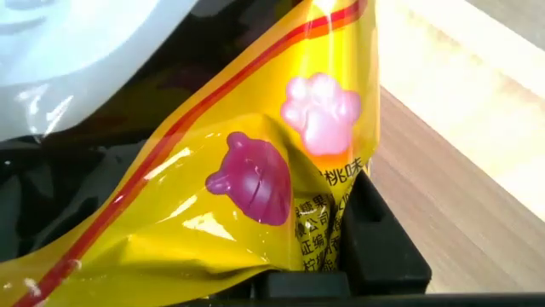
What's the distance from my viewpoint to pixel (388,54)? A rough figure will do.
~45 cm
